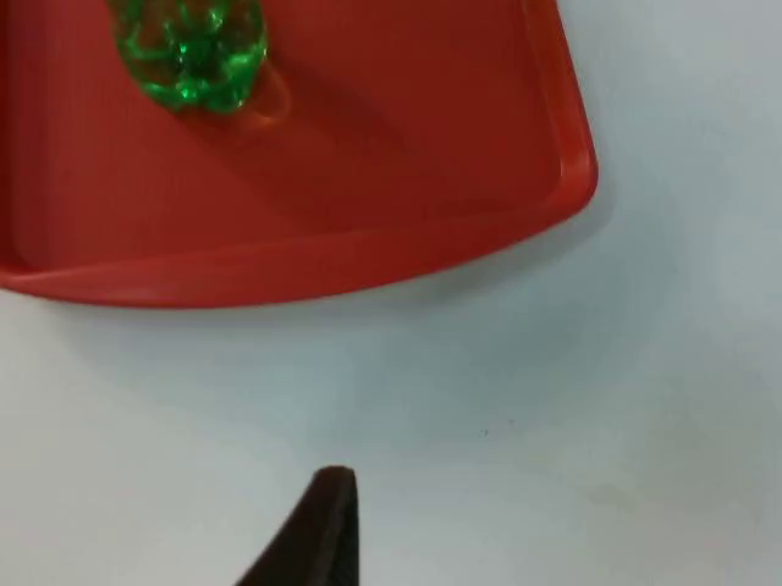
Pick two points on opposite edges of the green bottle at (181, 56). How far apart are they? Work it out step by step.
Actual span ~ 5.7 cm
Edges: (122, 56), (265, 56)
Span in pixels = 265 - 122 = 143 px
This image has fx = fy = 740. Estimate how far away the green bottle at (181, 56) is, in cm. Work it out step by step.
Depth = focal length * actual span / span in pixels = 740 * 5.7 / 143 = 29.5 cm
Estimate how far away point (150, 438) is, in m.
0.290
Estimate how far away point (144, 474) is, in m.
0.286
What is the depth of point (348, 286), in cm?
28.5
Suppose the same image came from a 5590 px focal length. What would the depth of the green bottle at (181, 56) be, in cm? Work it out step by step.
Depth = focal length * actual span / span in pixels = 5590 * 5.7 / 143 = 222.8 cm
